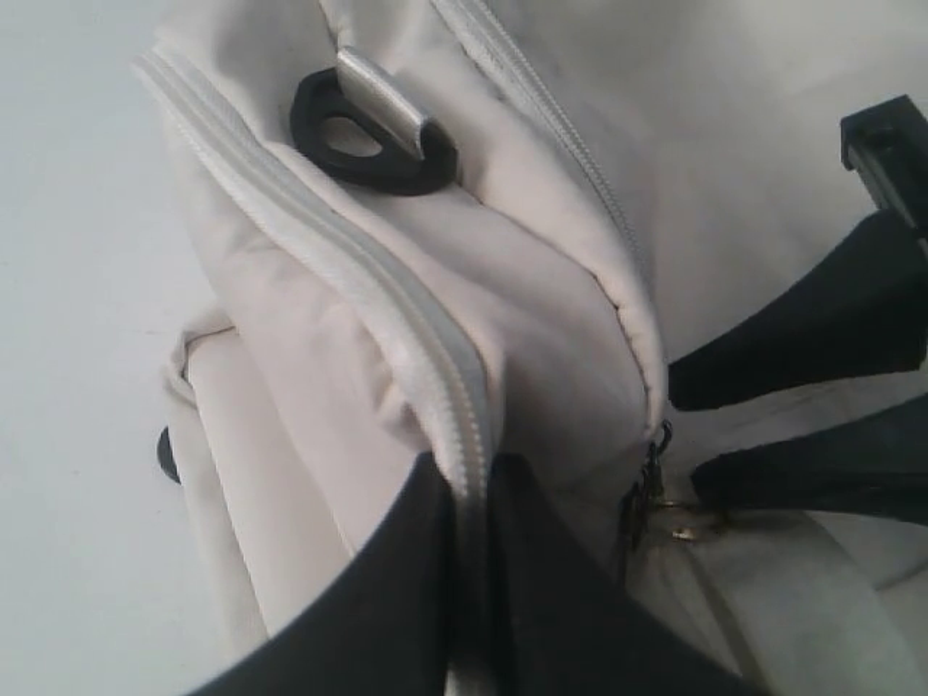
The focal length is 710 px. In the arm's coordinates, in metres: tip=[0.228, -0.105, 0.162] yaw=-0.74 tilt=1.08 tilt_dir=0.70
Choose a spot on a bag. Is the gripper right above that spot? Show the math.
Bag: pixel (469, 213)
Going straight down, the gripper lands at: (472, 505)
Offset right in the picture ≈ -0.003 m
Offset up in the picture ≈ 0.061 m
Picture right, in the arm's axes = (cos(yaw), sin(yaw)) = (cos(-0.74), sin(-0.74)) = (0.738, -0.674)
Picture up, in the arm's axes = (-sin(yaw), cos(yaw)) = (0.674, 0.738)
Move = offset right × picture right + offset up × picture up = -0.003 × (0.738, -0.674) + 0.061 × (0.674, 0.738) = (0.039, 0.047) m
New position = tip + move = (0.228, -0.105) + (0.039, 0.047) = (0.267, -0.058) m
Distance to move = √(0.039² + 0.047²) = 0.061 m
Lined up (within 0.02 m)? 0.061 ≥ 0.02, so no
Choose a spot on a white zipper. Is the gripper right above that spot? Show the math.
White zipper: pixel (466, 25)
Going straight down, the gripper lands at: (472, 505)
Offset right in the picture ≈ -0.006 m
Offset up in the picture ≈ 0.126 m
Picture right, in the arm's axes = (cos(yaw), sin(yaw)) = (cos(-0.74), sin(-0.74)) = (0.738, -0.674)
Picture up, in the arm's axes = (-sin(yaw), cos(yaw)) = (0.674, 0.738)
Move = offset right × picture right + offset up × picture up = -0.006 × (0.738, -0.674) + 0.126 × (0.674, 0.738) = (0.080, 0.097) m
New position = tip + move = (0.228, -0.105) + (0.080, 0.097) = (0.308, -0.008) m
Distance to move = √(0.080² + 0.097²) = 0.126 m
Lined up (within 0.02 m)? 0.126 ≥ 0.02, so no
